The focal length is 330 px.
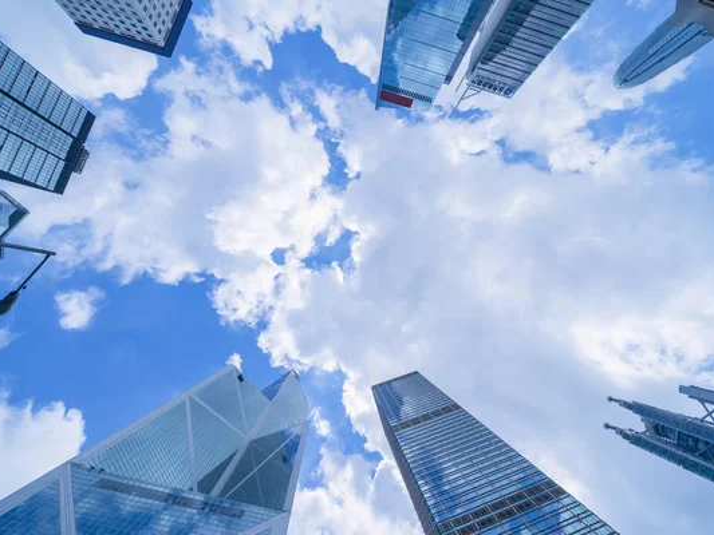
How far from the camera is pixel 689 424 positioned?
66.9 metres

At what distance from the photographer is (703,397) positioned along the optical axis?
197 ft

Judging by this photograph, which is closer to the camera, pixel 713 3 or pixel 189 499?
pixel 713 3

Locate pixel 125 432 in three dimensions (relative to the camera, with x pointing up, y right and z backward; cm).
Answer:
(-3649, -5111, -7322)

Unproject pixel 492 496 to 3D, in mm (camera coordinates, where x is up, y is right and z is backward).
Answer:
(-46006, 27278, -65846)

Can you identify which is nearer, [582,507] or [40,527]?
[40,527]

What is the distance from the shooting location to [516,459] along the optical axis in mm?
78009

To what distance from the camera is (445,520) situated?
2469 inches

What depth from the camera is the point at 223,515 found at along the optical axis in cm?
6484

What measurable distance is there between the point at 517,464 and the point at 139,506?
77420 mm

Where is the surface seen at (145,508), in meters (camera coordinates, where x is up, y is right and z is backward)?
(-42.49, -37.15, -58.27)

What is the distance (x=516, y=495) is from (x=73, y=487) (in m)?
79.8

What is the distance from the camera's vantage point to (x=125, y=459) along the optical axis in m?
69.1

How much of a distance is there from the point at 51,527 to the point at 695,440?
389 ft

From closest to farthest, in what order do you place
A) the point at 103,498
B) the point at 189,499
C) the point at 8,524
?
the point at 8,524, the point at 103,498, the point at 189,499

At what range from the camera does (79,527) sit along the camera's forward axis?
47.9m

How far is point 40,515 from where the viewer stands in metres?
47.5

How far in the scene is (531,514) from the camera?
60.4 m

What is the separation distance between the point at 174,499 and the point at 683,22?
8919cm

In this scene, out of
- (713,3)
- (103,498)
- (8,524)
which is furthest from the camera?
(103,498)

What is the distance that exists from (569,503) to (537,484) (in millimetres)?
6521

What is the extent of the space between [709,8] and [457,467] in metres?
90.0

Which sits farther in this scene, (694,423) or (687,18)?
(694,423)
